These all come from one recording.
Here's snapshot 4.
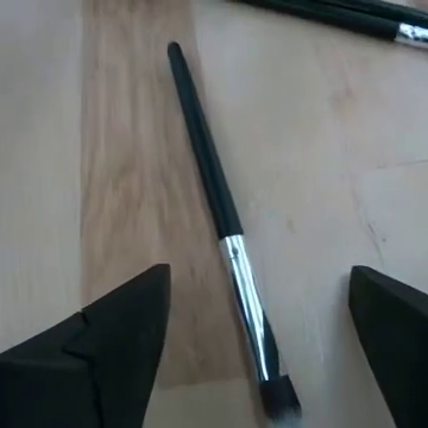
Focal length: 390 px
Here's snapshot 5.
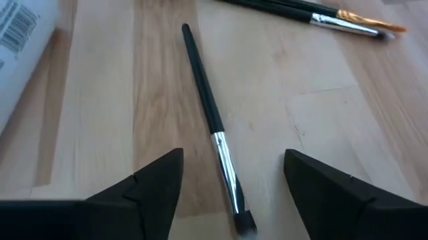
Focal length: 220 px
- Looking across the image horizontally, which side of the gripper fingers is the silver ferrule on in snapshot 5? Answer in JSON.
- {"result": "right"}
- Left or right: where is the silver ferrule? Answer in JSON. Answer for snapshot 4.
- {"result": "right"}
